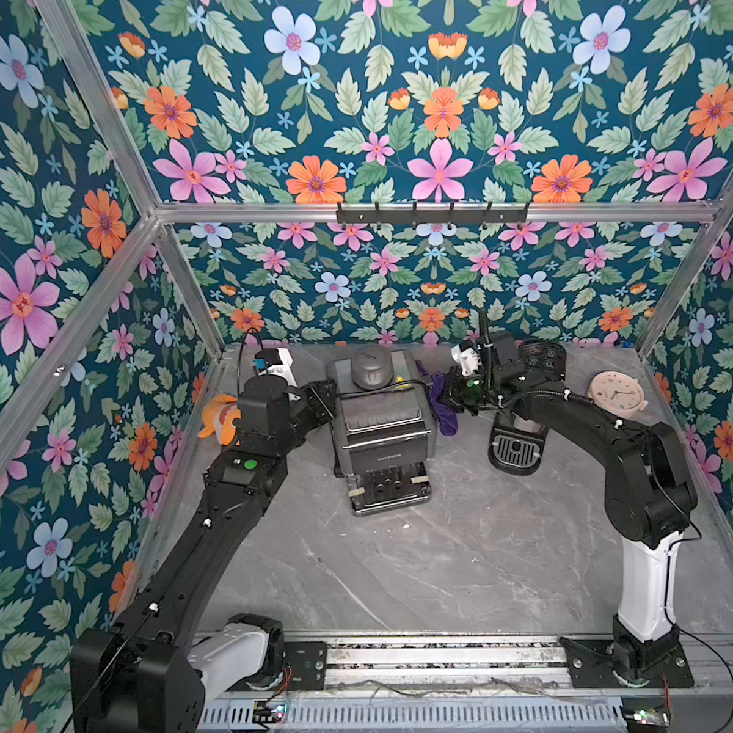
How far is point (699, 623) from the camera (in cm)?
79.7
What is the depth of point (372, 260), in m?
1.064
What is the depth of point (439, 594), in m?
0.832
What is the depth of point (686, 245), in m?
1.031
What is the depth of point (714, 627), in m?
0.793
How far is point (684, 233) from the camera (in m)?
1.001
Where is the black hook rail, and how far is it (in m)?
(416, 217), 0.933 m
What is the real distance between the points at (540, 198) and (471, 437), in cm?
54.3
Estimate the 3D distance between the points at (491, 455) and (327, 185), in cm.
67.1
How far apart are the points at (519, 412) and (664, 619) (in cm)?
35.1
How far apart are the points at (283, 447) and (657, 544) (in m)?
0.504
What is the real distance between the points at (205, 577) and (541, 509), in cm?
68.4
